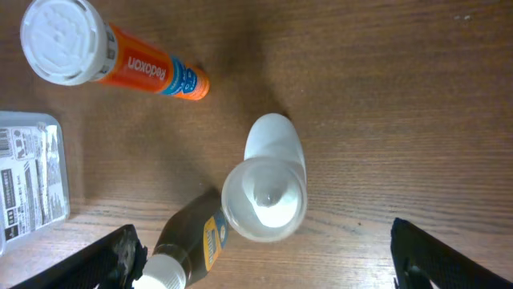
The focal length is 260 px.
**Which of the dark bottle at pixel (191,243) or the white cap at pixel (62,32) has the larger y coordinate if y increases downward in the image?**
The dark bottle.

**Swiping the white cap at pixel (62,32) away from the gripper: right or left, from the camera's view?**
Left.

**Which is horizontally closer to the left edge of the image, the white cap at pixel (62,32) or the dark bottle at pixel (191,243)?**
The white cap.

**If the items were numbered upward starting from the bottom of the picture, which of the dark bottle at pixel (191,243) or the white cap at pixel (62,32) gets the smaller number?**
The dark bottle.

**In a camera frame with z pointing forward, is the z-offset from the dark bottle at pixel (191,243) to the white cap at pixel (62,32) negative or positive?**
Negative.

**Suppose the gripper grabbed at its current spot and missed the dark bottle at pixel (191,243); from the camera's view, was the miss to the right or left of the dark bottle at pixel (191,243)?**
Right.

